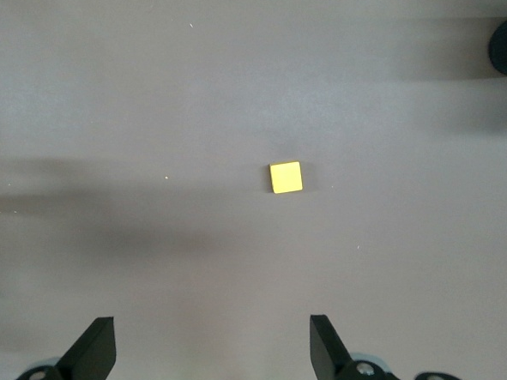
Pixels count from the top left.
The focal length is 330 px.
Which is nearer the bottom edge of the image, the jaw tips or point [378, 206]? the jaw tips
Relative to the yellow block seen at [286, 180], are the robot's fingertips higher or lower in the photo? lower
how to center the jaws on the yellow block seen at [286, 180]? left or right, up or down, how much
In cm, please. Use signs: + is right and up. +10.5, +4.7
